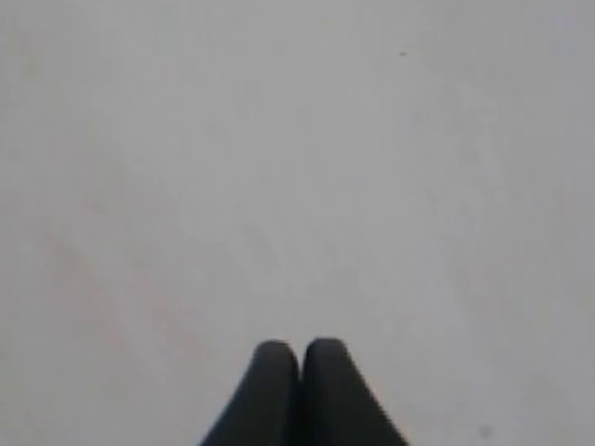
- Say the depth of the surface at [203, 226].
A: 24.2 cm
B: 14.7 cm
- A: 24.2 cm
- is the camera less than 50 cm away from the surface at [562, 262]
A: Yes
B: No
- A: Yes
- In three-dimensional space, how far apart are the surface at [203, 226] and the surface at [198, 352]?
A: 3.7 cm
B: 7.4 cm
C: 1.8 cm
D: 0.9 cm
- A: 3.7 cm
- So how far away from us is the surface at [575, 292] in this picture?
A: 6.4 cm
B: 27.1 cm
C: 55.7 cm
D: 13.2 cm
- B: 27.1 cm
